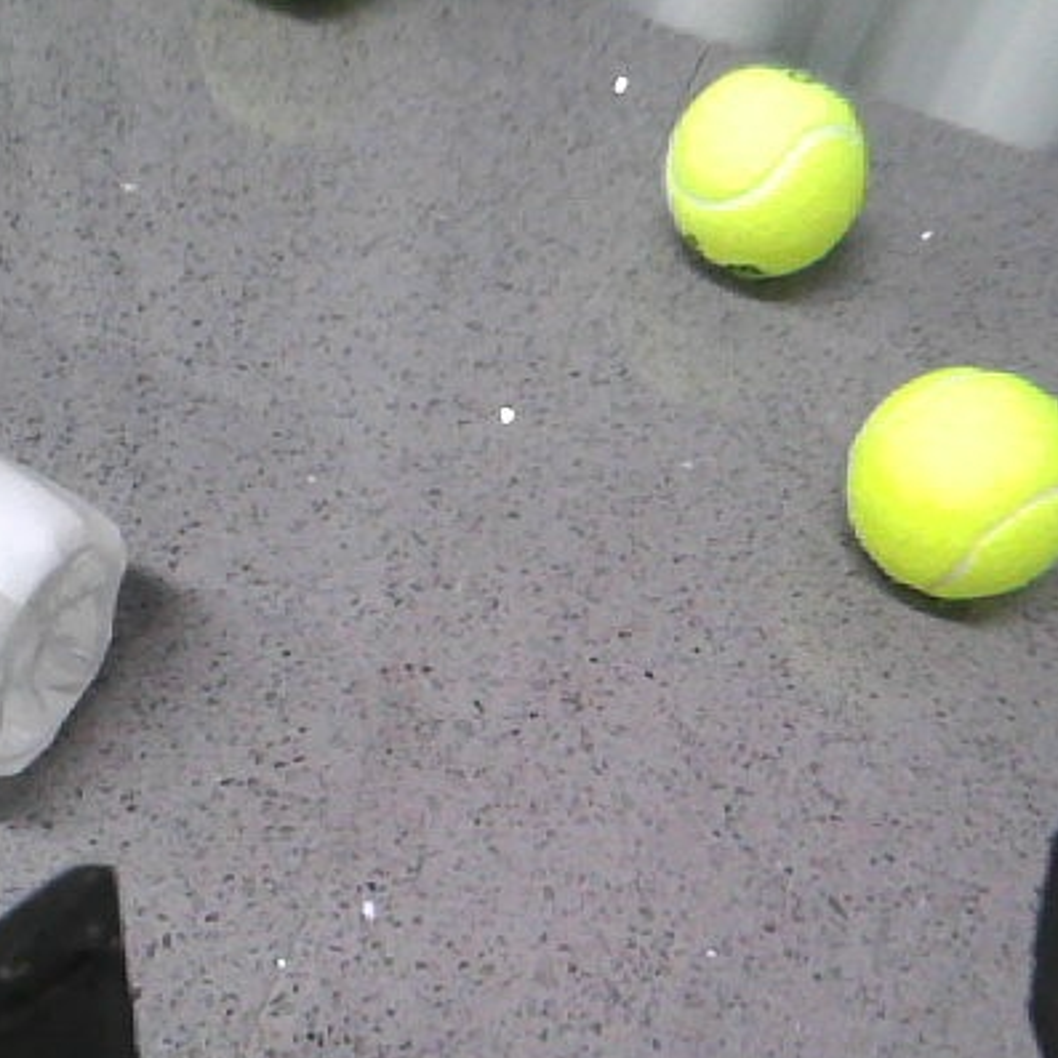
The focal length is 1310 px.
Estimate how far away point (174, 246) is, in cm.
42.7
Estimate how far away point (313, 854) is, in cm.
31.9
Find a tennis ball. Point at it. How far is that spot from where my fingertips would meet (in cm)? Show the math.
Where the fingertips would meet: pixel (592, 945), depth ≈ 11.7 cm
Tennis ball: pixel (968, 467), depth ≈ 35.9 cm
Ahead = object depth − fingertip depth = 35.9 − 11.7 = 24.2 cm
Right of the fingertips ≈ 10.9 cm
Down from the fingertips ≈ -6.4 cm
Straight-line distance = √(ahead² + right² + down²) = √(24.2² + 10.9² + (-6.4)²) = 27.3 cm
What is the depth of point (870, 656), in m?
0.386
